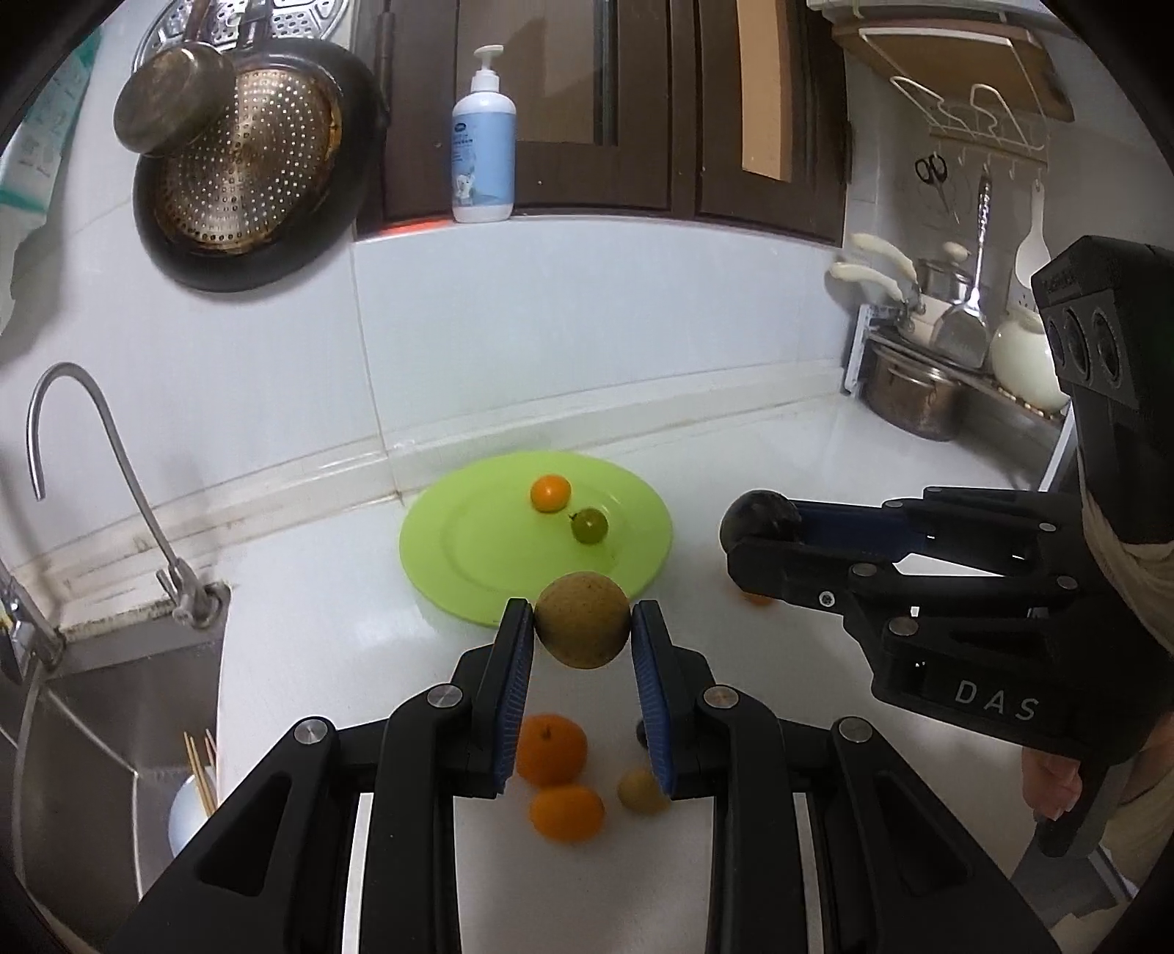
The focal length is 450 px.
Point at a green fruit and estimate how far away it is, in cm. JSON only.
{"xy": [588, 525], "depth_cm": 34.8}
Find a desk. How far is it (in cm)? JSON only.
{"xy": [316, 646], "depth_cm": 26.8}
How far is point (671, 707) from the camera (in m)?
0.079
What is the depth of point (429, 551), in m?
0.332
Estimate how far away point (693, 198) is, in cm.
46.8
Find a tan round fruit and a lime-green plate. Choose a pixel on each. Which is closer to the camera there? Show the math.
Tan round fruit: pixel (582, 621), depth ~ 11.4 cm
Lime-green plate: pixel (469, 543), depth ~ 35.5 cm
Compare the depths: 11.4 < 35.5
Closer: tan round fruit
